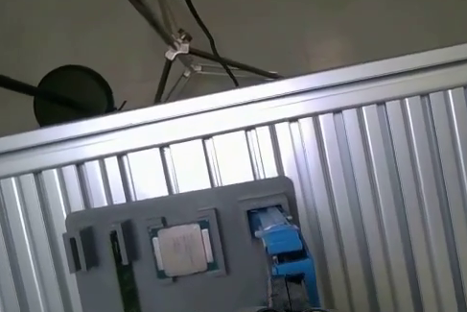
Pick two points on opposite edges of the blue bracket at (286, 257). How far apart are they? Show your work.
Actual span ≈ 2.0 cm
Edges: (270, 265), (306, 248)
Span in the image = √((306 - 270)² + (265 - 248)²) = 40 px
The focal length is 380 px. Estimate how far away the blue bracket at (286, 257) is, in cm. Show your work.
Distance = focal length × actual span / span in the image = 380 × 2.0 / 40 = 19.0 cm
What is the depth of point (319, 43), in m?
1.131
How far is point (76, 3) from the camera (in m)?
1.147
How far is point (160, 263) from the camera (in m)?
0.322
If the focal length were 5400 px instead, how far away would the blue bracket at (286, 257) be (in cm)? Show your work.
Distance = focal length × actual span / span in the image = 5400 × 2.0 / 40 = 270.0 cm
